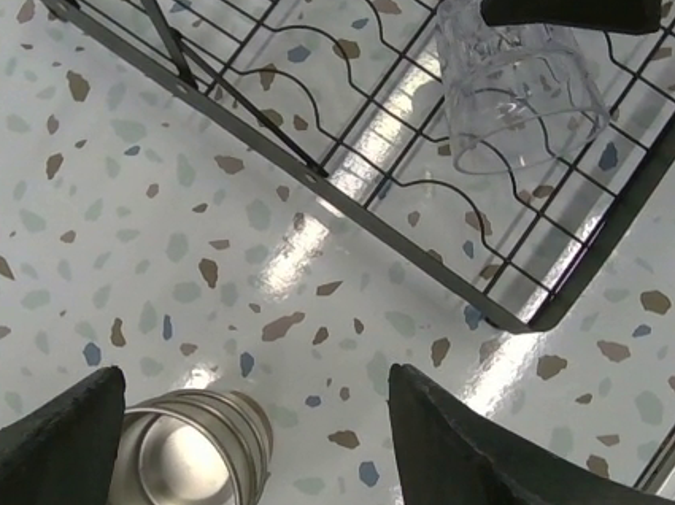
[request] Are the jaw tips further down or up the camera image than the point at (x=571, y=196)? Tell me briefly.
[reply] In the camera image, the jaw tips appear further down.
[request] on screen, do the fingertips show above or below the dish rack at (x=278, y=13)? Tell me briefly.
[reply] In the image, the fingertips are below the dish rack at (x=278, y=13).
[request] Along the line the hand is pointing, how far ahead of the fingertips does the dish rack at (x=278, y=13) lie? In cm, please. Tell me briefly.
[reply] 33.7 cm.
